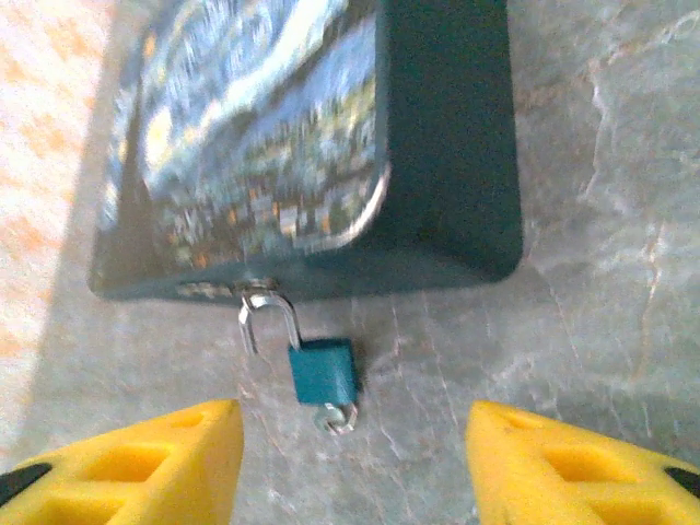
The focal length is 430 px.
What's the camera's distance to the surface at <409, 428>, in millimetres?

around 153 millimetres

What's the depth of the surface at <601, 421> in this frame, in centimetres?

around 11.4 centimetres

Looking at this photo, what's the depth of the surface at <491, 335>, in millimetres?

around 139 millimetres

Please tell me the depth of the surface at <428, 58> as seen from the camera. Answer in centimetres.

around 10.0 centimetres

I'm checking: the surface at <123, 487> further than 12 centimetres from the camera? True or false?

false

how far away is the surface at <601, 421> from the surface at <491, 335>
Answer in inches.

around 1.5 inches

